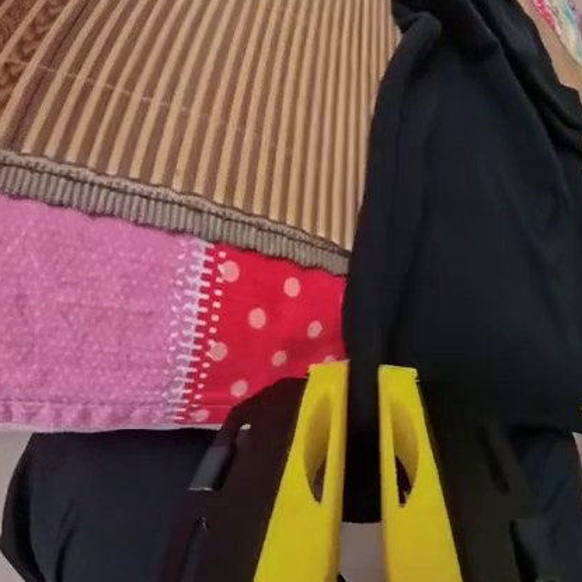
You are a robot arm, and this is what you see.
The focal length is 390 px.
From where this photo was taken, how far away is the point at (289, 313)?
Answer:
About 0.185 m.
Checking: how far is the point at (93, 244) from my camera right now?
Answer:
0.143 m, roughly.
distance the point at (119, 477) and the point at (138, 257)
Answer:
Just about 0.106 m.
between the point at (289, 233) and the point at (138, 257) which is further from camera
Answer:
The point at (289, 233) is further.
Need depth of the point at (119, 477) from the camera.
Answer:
That's 0.173 m.
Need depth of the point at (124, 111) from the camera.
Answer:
Somewhere near 0.155 m.
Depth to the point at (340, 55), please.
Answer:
The camera is 0.240 m from the point at (340, 55).
